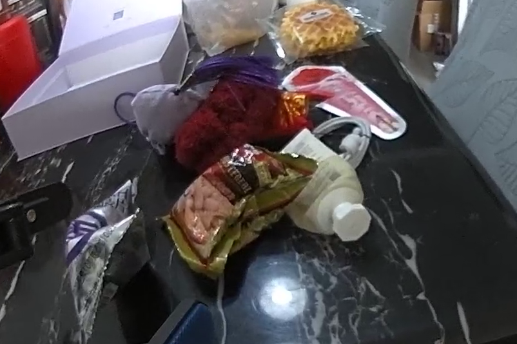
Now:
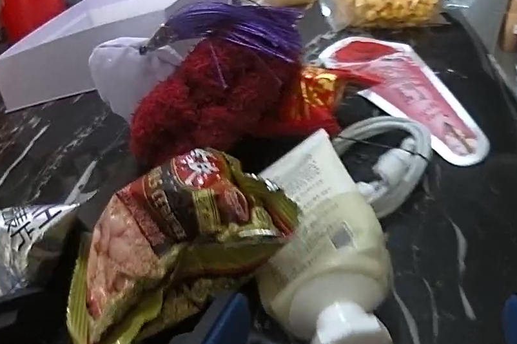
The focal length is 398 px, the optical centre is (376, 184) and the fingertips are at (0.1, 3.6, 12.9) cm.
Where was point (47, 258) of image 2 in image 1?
[126, 250]
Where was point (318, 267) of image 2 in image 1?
[325, 191]
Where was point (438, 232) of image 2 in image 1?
[383, 175]
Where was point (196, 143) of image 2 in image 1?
[230, 146]
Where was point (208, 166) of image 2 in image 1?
[256, 151]
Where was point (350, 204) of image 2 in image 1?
[335, 160]
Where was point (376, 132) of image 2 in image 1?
[335, 127]
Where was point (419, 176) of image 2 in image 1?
[367, 148]
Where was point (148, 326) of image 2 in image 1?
[235, 244]
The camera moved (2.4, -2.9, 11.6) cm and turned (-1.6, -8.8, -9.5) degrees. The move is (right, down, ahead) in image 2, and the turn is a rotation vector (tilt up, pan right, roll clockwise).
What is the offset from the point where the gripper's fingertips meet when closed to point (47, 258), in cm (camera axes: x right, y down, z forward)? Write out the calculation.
In image 1: (126, 250)
Lens distortion: too large to triangulate
Depth ~ 12.2 cm
Right of the camera ~ -13.8 cm
Down from the camera ~ 3.1 cm
Offset = (right, down, depth) - fingertips = (-13.8, 3.1, 12.2) - (0.1, 3.6, 12.9) = (-13.9, -0.5, -0.7) cm
Between the fingers? no
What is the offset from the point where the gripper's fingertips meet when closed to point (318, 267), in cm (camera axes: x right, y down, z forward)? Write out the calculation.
In image 1: (325, 191)
Lens distortion: small
Corrected for the turn = (325, 191) rotated by (1.6, 8.8, 9.5) degrees = (387, 176)
Shift in y = 176 - 267 = -91 px
Pixels from centre = 176 - 184 = -8 px
Depth = (focal length * move down - pixels from centre * move ahead) / shift = (398 * (-2.9) - (-8) * 11.6) / (-91) = (-1154.2 - (-92.8)) / (-91) = -1061.4 / (-91) = 11.7 cm
Right of the camera = (x - centre x) * depth / focal length = (318 - 376) * 11.7 / 398 = -1.7 cm
Down from the camera = (y - centre y) * depth / focal length = (267 - 184) * 11.7 / 398 = 2.4 cm
Offset = (right, down, depth) - fingertips = (-1.7, 2.4, 11.7) - (0.1, 3.6, 12.9) = (-1.8, -1.2, -1.2) cm
Between the fingers? maybe
